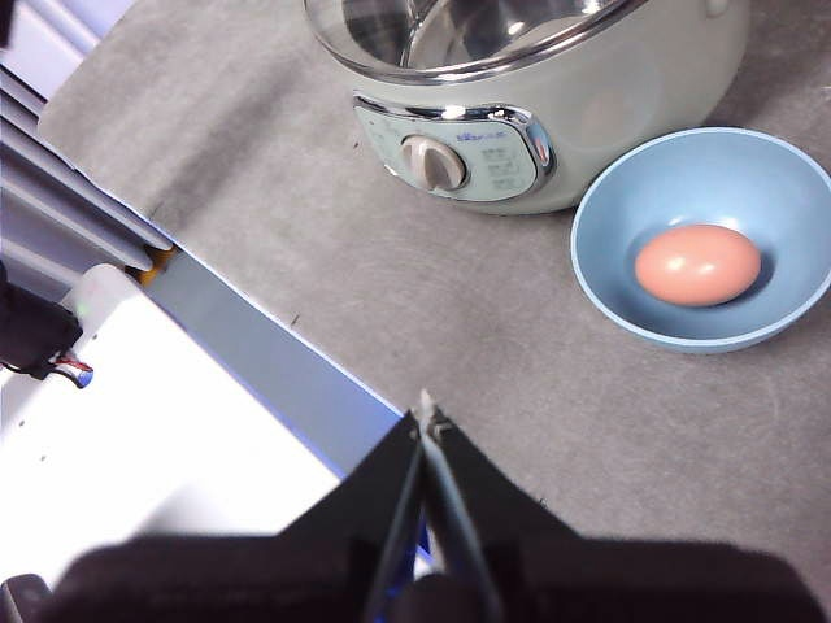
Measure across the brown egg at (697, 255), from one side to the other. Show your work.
Actual span ≈ 4.1 cm
Edge pixels: (697, 225), (697, 305)
Apparent span = 305 − 225 = 80 px
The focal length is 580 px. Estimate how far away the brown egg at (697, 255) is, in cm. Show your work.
Depth = focal length × actual span / apparent span = 580 × 4.1 / 80 = 29.7 cm
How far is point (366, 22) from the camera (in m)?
0.377
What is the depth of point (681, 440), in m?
0.298
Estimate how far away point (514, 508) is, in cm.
8.7
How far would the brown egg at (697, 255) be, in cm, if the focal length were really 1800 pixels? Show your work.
Depth = focal length × actual span / apparent span = 1800 × 4.1 / 80 = 92.2 cm
